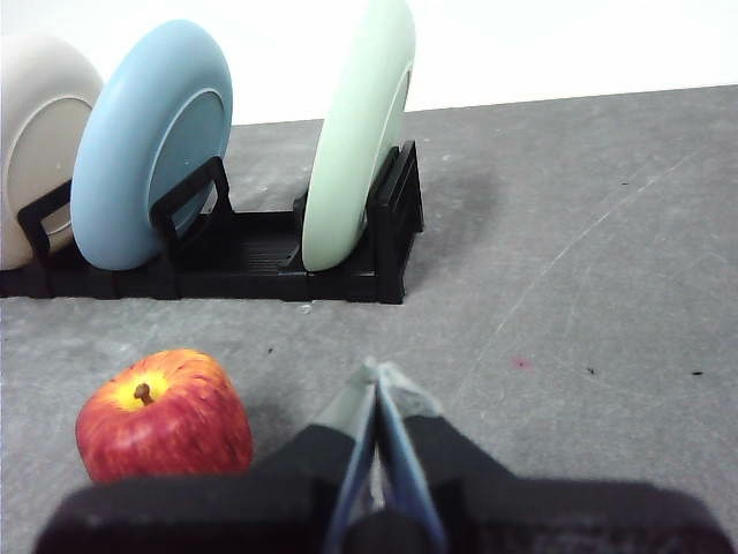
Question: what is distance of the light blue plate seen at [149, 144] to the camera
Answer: Depth: 13.3 inches.

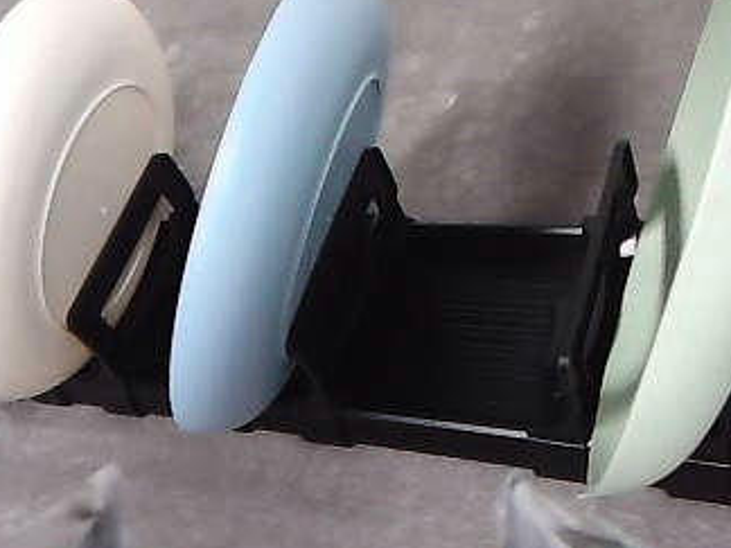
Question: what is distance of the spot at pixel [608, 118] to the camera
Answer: Depth: 20.2 inches.

